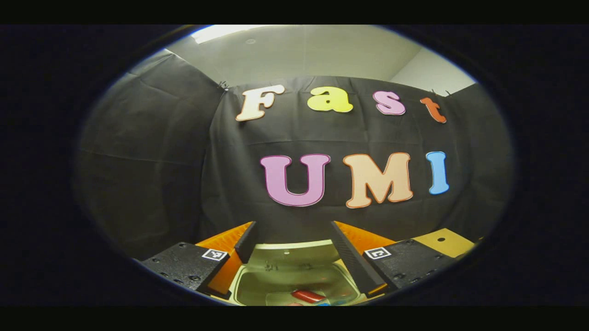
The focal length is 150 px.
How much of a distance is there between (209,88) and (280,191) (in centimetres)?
92.6

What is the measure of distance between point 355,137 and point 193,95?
3.064 feet

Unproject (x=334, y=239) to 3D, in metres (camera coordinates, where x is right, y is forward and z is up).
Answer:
(0.039, 0.121, -0.079)

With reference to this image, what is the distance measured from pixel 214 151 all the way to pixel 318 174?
0.612 meters

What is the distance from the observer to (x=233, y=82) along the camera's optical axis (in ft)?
3.591

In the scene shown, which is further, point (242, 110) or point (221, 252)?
point (242, 110)

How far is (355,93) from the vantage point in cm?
70.3

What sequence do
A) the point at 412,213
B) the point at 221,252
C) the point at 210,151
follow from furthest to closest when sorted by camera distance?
the point at 210,151 → the point at 412,213 → the point at 221,252

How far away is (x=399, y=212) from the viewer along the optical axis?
56.7cm

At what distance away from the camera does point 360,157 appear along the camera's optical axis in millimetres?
607

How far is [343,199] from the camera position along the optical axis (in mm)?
618

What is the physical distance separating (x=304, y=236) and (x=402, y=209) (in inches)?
21.34

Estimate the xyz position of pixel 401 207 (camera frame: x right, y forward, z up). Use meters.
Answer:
(0.537, 0.563, -0.232)

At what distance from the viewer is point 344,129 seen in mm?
657

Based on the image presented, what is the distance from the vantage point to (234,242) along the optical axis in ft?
0.313

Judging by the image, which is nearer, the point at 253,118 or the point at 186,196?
the point at 186,196

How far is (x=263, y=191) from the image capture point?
0.696m
